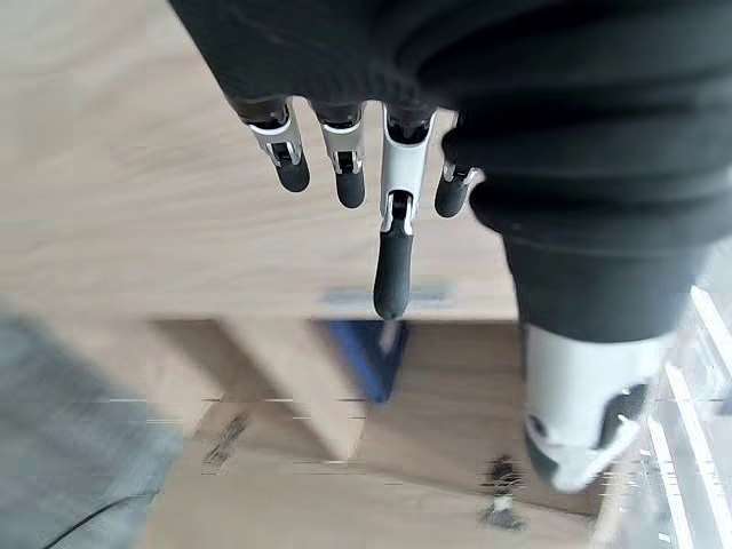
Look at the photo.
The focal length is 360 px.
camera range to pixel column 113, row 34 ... 224 mm
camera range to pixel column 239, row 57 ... 71 mm
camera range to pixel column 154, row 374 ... 779 mm
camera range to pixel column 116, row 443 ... 767 mm
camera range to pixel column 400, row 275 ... 151 mm
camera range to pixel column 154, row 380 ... 779 mm
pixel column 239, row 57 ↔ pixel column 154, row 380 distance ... 869 mm
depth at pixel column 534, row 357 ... 81 mm
